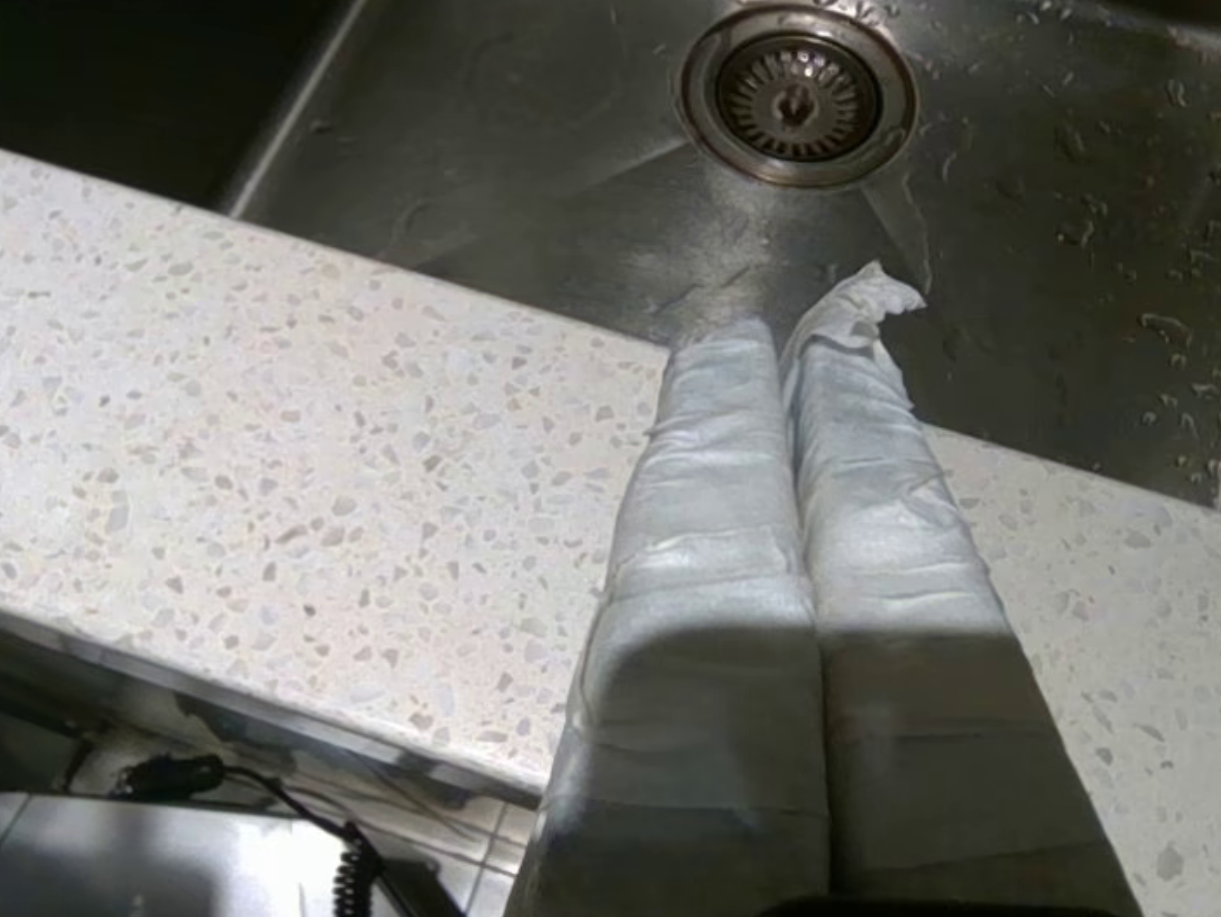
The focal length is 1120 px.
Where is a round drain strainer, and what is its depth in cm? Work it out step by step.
Position in the image: (792, 76)
Edge pixels: (682, 96), (912, 96)
Size in the image = 912 - 682 = 230 px
Real size ≈ 12.5 cm
Depth = focal length · real size / size in the image = 1120 · 12.5 / 230 = 60.9 cm
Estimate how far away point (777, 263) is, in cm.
55.6
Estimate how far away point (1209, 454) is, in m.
0.521
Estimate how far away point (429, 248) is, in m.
0.554
